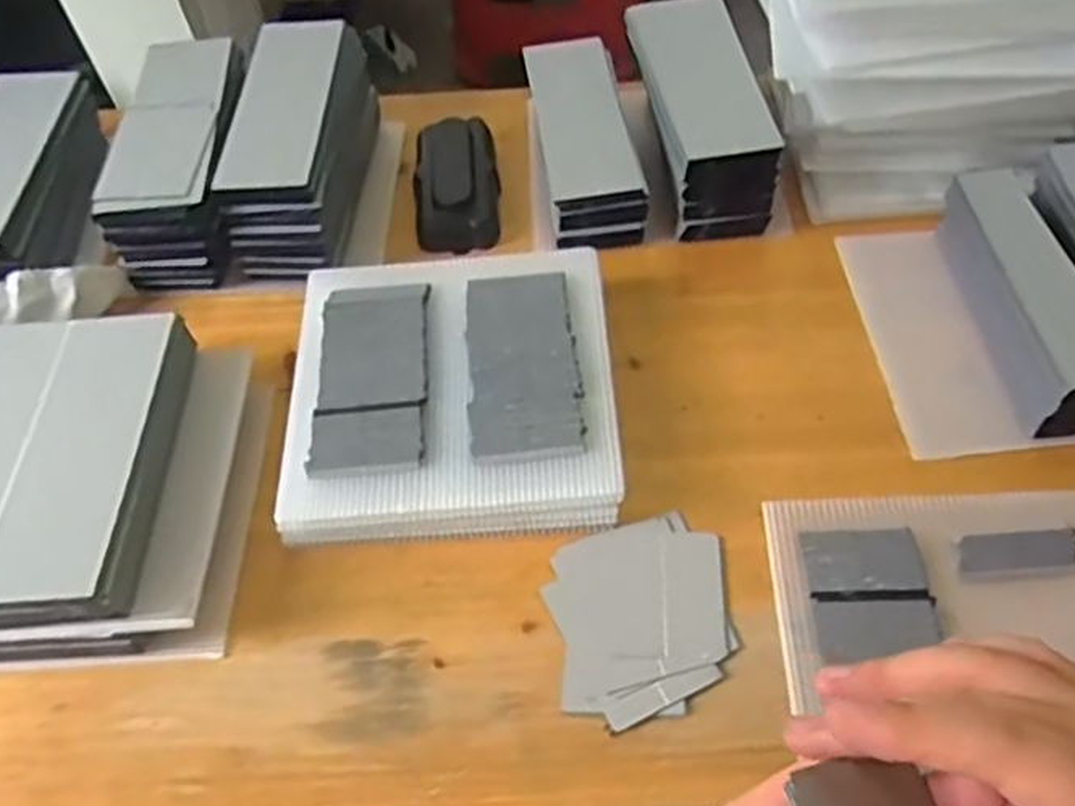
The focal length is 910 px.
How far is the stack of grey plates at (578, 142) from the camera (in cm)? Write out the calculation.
Edges: (582, 38), (598, 248)
True size ≈ 13.2 cm
Size in the image = √((598 - 582)² + (248 - 38)²) = 211 px
Depth = focal length · true size / size in the image = 910 · 13.2 / 211 = 56.9 cm
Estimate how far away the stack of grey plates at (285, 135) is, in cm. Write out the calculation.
Edges: (336, 20), (259, 282)
True size ≈ 16.6 cm
Size in the image = √((336 - 259)² + (282 - 20)²) = 273 px
Depth = focal length · true size / size in the image = 910 · 16.6 / 273 = 55.3 cm
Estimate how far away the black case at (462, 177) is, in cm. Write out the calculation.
Edges: (451, 117), (462, 254)
True size ≈ 8.6 cm
Size in the image = √((462 - 451)² + (254 - 117)²) = 137 px
Depth = focal length · true size / size in the image = 910 · 8.6 / 137 = 57.1 cm
